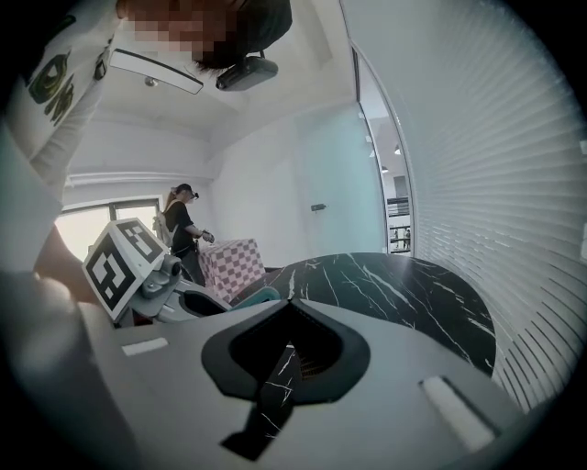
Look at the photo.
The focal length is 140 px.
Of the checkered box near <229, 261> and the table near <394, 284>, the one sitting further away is the checkered box.
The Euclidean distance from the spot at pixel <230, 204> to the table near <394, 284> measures 8.7 feet.
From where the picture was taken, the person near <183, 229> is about 4.1 feet away.
